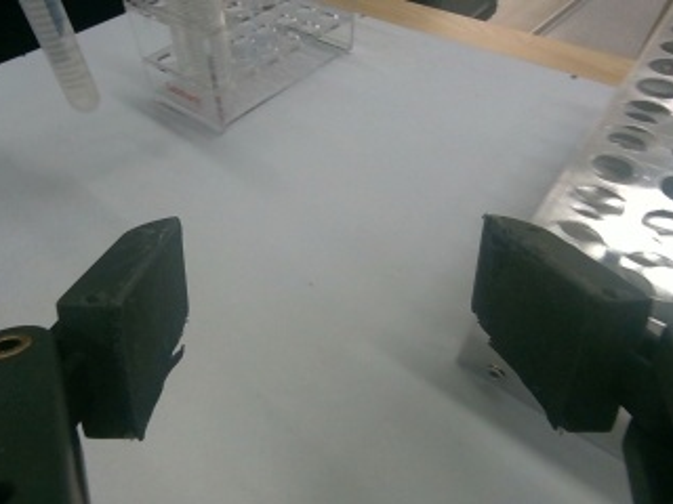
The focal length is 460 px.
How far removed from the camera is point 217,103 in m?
0.297

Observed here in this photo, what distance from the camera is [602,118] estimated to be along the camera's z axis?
20.3 cm

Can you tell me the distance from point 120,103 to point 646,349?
0.363m

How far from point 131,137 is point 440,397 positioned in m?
0.262

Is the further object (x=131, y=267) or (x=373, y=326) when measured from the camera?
(x=373, y=326)

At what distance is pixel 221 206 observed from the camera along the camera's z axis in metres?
0.268

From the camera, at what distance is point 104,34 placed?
41.8cm

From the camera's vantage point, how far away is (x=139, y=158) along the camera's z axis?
0.970 feet

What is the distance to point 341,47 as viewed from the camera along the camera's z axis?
0.392 m

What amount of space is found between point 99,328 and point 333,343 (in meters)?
0.151

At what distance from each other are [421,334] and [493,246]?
0.124 m

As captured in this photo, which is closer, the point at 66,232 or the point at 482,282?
the point at 482,282

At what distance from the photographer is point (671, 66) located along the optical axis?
0.764ft

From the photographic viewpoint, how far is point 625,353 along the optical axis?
0.075 metres

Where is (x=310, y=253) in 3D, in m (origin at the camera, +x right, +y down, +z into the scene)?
(-0.015, 0.001, 0.246)

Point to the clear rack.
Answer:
(242, 53)

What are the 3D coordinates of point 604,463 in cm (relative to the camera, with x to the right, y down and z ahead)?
(10.1, 8.0, 18.2)

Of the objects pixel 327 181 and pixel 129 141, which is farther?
pixel 129 141
